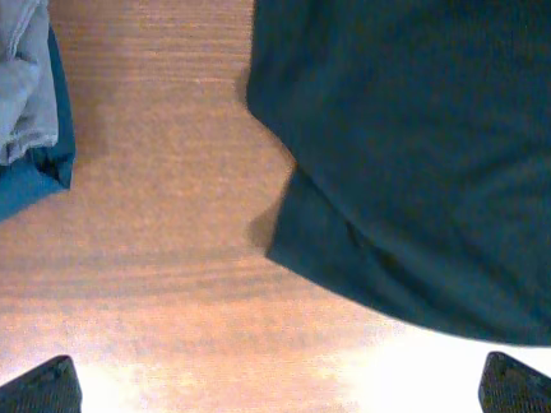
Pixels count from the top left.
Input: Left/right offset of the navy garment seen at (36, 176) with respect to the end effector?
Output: Should be 16.6 cm to the left.
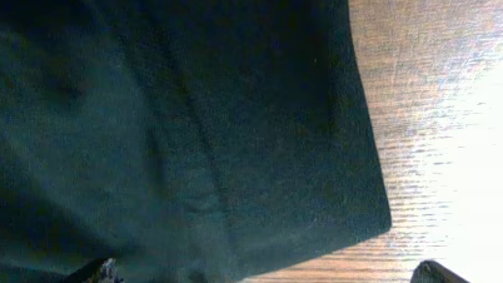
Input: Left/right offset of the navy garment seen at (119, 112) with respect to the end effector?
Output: Should be 5.1 cm to the left.
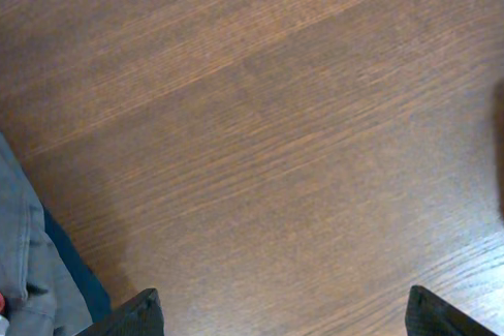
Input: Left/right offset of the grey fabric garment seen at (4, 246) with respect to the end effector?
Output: Should be 19.9 cm to the left.
